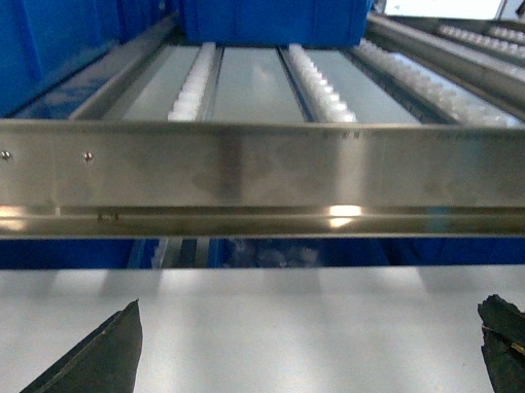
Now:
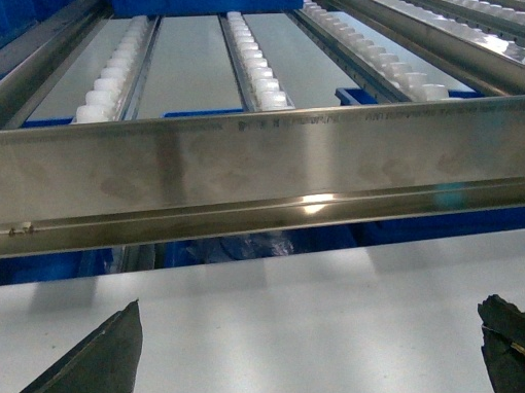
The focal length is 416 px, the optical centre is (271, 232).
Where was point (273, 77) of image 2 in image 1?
[340, 100]
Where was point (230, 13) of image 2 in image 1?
[291, 46]
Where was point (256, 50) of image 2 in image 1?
[321, 78]
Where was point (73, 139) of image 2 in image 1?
[173, 134]
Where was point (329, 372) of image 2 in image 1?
[381, 379]
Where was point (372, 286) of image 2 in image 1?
[422, 303]
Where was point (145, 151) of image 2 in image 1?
[237, 150]
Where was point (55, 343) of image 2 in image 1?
hidden
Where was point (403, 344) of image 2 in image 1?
[453, 359]
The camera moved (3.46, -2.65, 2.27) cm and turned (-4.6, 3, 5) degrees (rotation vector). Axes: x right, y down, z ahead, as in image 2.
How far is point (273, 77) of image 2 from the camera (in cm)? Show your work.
In image 1: (340, 100)
Lens distortion: small
Corrected for the turn = (340, 100) rotated by (4.6, -3, -5) degrees = (306, 58)
Parallax in x = 306 - 273 = 33 px
Pixels from centre = 306 - 271 = 35 px
Depth = (focal length * move right - pixels from centre * move ahead) / parallax = (416 * 3.46 - 35 * 2.27) / 33 = (1439.36 - 79.45) / 33 = 1359.91 / 33 = 41.2 cm
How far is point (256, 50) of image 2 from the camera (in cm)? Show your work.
In image 1: (321, 78)
Lens distortion: small
Corrected for the turn = (321, 78) rotated by (4.6, -3, -5) degrees = (285, 37)
Parallax in x = 285 - 256 = 29 px
Pixels from centre = 285 - 271 = 14 px
Depth = (focal length * move right - pixels from centre * move ahead) / parallax = (416 * 3.46 - 14 * 2.27) / 29 = (1439.36 - 31.78) / 29 = 1407.58 / 29 = 48.5 cm
